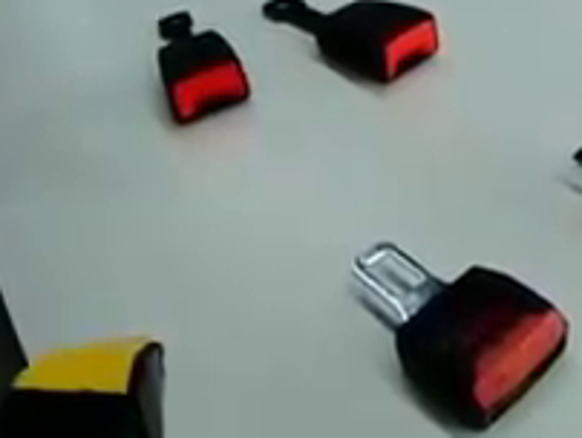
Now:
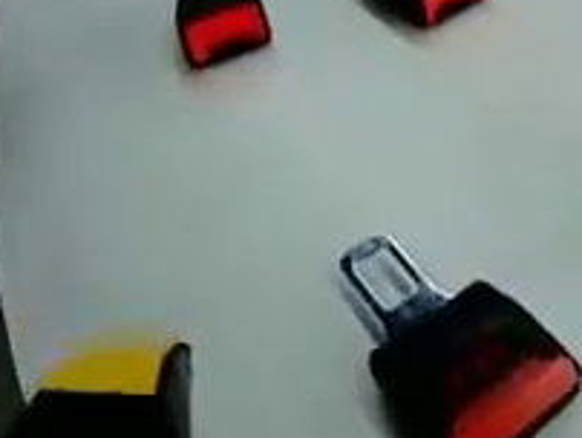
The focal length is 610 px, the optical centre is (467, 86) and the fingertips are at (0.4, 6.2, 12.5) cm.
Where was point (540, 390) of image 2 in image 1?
[540, 343]
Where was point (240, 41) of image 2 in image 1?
[222, 97]
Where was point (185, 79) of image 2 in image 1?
[173, 133]
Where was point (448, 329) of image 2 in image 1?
[456, 305]
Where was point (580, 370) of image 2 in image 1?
[567, 325]
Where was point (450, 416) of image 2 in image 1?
[470, 372]
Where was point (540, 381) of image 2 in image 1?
[539, 337]
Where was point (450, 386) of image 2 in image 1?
[465, 349]
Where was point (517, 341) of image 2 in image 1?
[517, 307]
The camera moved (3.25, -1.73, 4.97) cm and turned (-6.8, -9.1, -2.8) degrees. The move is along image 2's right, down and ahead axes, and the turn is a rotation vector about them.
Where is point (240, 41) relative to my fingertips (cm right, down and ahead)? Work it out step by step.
Match in image 1: (222, 97)
Lens distortion: large, but it mostly cancels out here
Corrected for the turn = (222, 97) rotated by (6.8, 9.1, 2.8) degrees = (329, 16)
Parallax in x = 329 - 240 = 89 px
Pixels from centre = 329 - 467 = -138 px
Depth = (focal length * move right - pixels from centre * move ahead) / parallax = (610 * 3.25 - (-138) * 4.97) / 89 = (1982.5 - (-685.86)) / 89 = 2668.36 / 89 = 30.0 cm
Right of the camera: about -11.7 cm
Down from the camera: about -2.3 cm
Offset = (right, down, depth) - fingertips = (-11.7, -2.3, 30.0) - (0.4, 6.2, 12.5) = (-12.1, -8.5, 17.5) cm
Between the fingers? no
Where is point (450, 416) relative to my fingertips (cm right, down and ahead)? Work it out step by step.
Match in image 1: (470, 372)
Lens distortion: too large to triangulate
Estimated depth: about 14.6 cm
Right of the camera: about -0.4 cm
Down from the camera: about 8.8 cm
Offset = (right, down, depth) - fingertips = (-0.4, 8.8, 14.6) - (0.4, 6.2, 12.5) = (-0.8, 2.6, 2.1) cm
Between the fingers? no
